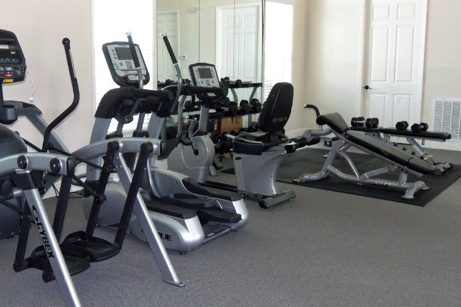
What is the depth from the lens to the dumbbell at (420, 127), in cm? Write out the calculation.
Edges: (410, 128), (428, 126)
Real span parallel to the image plane ≈ 23.3 cm
Apparent span = √((428 - 410)² + (128 - 126)²) = 18 px
Focal length ≈ 470 px
Depth = focal length · real span / apparent span = 470 · 23.3 / 18 = 608.4 cm
